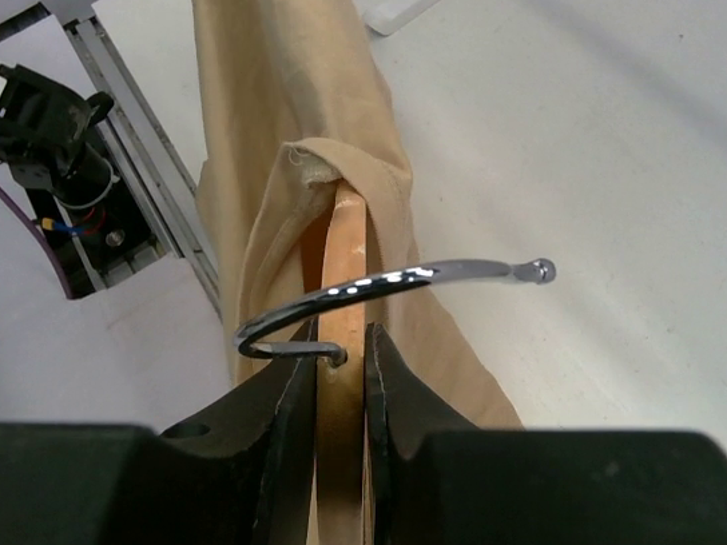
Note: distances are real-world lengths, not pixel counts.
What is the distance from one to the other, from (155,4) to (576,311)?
64.3 centimetres

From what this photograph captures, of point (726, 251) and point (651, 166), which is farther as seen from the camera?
point (651, 166)

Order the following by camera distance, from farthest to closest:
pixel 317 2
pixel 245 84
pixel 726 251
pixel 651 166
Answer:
pixel 651 166
pixel 726 251
pixel 245 84
pixel 317 2

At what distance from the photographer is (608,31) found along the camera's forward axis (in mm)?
577

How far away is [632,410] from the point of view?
1.400 ft

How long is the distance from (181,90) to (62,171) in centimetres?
19.8

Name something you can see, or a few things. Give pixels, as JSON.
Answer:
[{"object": "metal hook", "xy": [388, 281]}, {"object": "hanger", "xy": [344, 246]}]

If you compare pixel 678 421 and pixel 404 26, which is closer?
pixel 678 421

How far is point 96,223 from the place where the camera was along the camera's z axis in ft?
1.797

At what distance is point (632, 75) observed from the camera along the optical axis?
0.551 metres

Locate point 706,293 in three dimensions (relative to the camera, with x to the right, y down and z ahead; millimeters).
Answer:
(303, 18, 455)

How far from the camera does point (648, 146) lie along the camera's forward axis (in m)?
0.517

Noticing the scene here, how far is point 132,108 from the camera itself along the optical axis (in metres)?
0.628

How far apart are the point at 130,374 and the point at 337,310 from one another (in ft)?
1.412

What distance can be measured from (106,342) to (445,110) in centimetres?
42.1

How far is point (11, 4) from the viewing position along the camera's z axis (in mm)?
676

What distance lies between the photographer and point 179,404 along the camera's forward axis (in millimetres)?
475

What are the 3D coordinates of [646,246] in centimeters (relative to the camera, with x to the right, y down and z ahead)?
(26.1, -2.4, 47.8)
